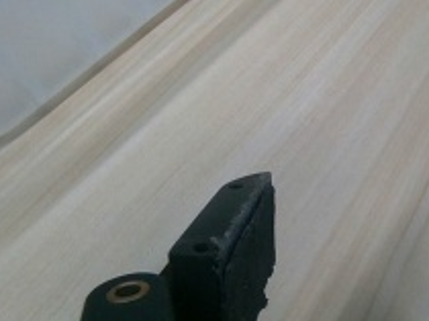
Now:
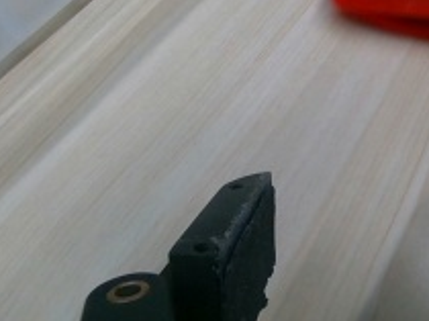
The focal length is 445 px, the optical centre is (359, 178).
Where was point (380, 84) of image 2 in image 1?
[401, 104]
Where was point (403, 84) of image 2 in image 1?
[421, 104]
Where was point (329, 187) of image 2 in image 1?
[356, 188]
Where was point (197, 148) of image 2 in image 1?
[242, 151]
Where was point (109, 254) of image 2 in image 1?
[166, 236]
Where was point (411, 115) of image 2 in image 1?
[428, 131]
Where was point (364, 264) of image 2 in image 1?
[385, 255]
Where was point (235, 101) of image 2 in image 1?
[276, 113]
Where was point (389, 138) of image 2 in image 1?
[408, 149]
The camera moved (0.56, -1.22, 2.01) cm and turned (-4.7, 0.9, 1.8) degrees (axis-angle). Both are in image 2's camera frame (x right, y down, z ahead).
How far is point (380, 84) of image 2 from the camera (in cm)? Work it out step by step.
Match in image 1: (401, 104)
Lens distortion: small
Corrected for the turn = (401, 104) rotated by (4.7, -0.9, -1.8) degrees = (392, 65)
Disparity in y = 65 − 84 = -19 px
Pixels from centre = 65 − 178 = -113 px
Depth = (focal length × move down − pixels from centre × move ahead) ÷ disparity = (445 × (-1.22) − (-113) × 2.01) ÷ (-19) = (-542.9 − (-227.13)) ÷ (-19) = -315.77 ÷ (-19) = 16.6 cm
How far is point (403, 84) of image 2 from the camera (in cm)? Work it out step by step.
Match in image 1: (421, 104)
Lens distortion: small
Corrected for the turn = (421, 104) rotated by (4.7, -0.9, -1.8) degrees = (412, 64)
Disparity in y = 64 − 84 = -20 px
Pixels from centre = 64 − 178 = -114 px
Depth = (focal length × move down − pixels from centre × move ahead) ÷ disparity = (445 × (-1.22) − (-114) × 2.01) ÷ (-20) = (-542.9 − (-229.14)) ÷ (-20) = -313.76 ÷ (-20) = 15.7 cm
